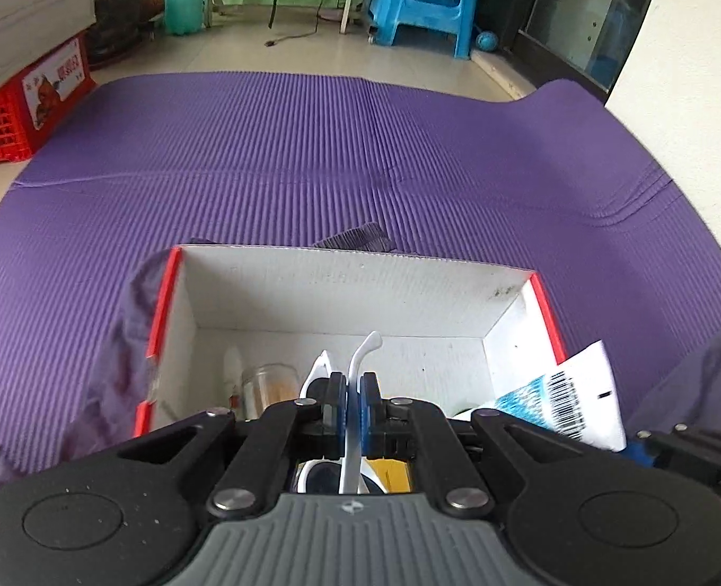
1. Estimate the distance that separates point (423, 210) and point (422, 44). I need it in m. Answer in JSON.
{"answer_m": 1.029}
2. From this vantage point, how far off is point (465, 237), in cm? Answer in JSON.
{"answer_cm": 51.9}
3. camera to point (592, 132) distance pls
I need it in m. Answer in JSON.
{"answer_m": 0.686}
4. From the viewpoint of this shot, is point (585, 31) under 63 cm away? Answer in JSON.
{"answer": false}
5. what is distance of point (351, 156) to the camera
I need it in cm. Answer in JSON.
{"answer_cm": 60.1}
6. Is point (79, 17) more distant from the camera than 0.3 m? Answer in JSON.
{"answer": true}
